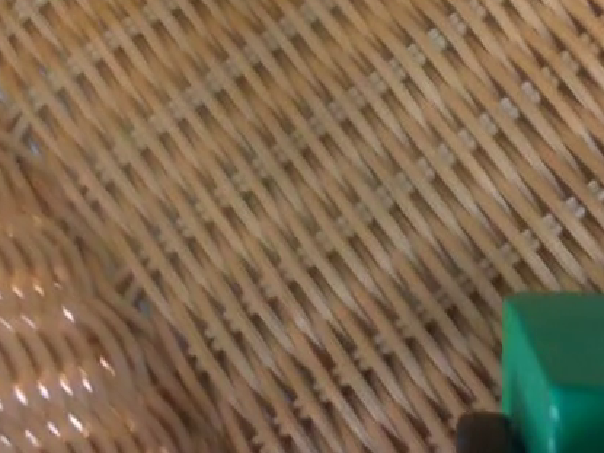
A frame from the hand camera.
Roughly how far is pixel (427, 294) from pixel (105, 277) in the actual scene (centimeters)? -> 7.2
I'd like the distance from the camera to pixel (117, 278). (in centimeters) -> 20.1
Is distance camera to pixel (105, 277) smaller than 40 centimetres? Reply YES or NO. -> YES.
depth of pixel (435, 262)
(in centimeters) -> 18.4
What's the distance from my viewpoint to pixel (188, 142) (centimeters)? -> 20.6
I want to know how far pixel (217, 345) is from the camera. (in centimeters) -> 19.3
